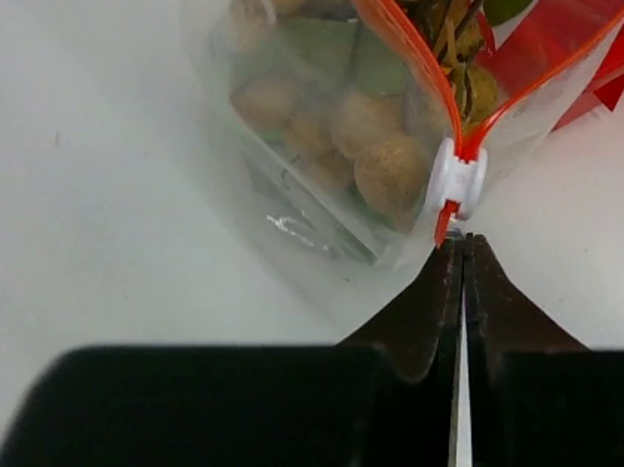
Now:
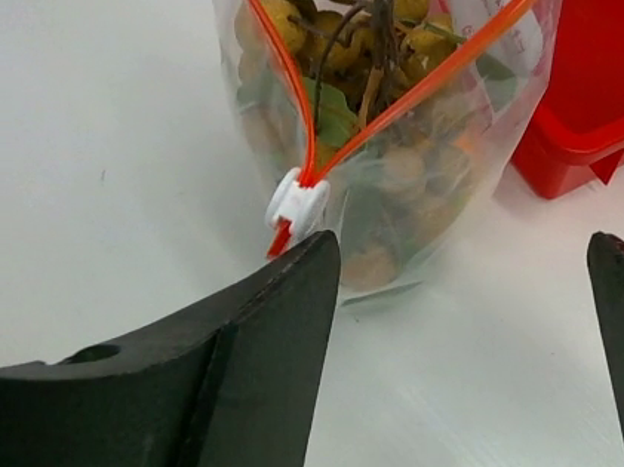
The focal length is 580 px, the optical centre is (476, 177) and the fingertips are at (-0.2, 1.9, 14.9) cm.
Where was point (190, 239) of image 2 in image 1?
[166, 194]
